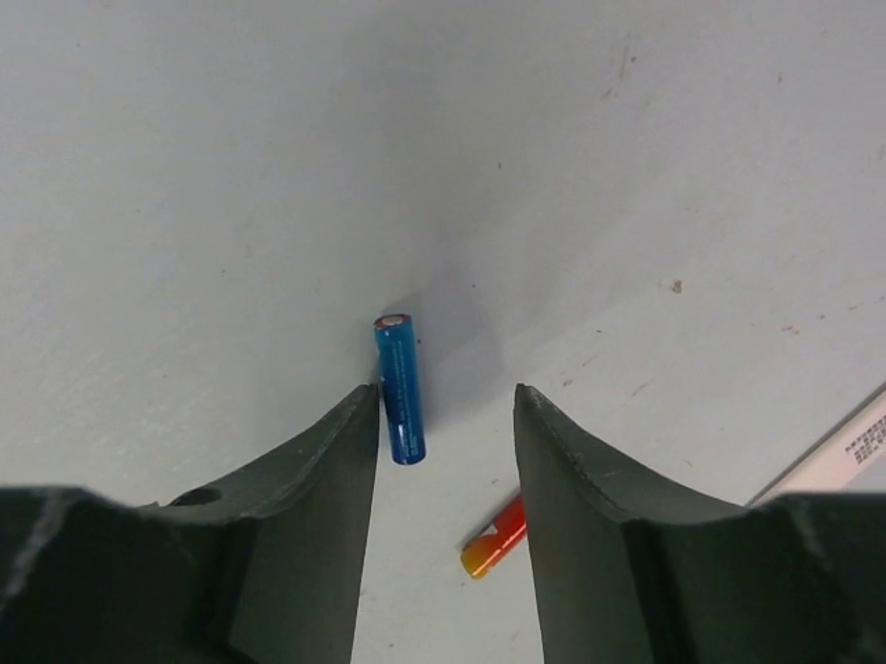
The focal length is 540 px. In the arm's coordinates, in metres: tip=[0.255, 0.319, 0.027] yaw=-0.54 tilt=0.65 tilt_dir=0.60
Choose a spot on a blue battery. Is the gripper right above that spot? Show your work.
Blue battery: pixel (395, 338)
Going straight down, the gripper lands at: (434, 383)
Error right in the image ≈ -0.014 m
Error up in the image ≈ 0.019 m
Image right, in the arm's axes = (cos(yaw), sin(yaw)) = (cos(-0.54), sin(-0.54)) = (0.858, -0.514)
Image up, in the arm's axes = (-sin(yaw), cos(yaw)) = (0.514, 0.858)
Move = error right × image right + error up × image up = -0.014 × (0.858, -0.514) + 0.019 × (0.514, 0.858) = (-0.002, 0.023) m
New position = tip + move = (0.255, 0.319) + (-0.002, 0.023) = (0.253, 0.342) m
Distance to move = √((-0.002)² + 0.023²) = 0.023 m
Lined up (within 0.02 m)? 0.023 ≥ 0.02, so no
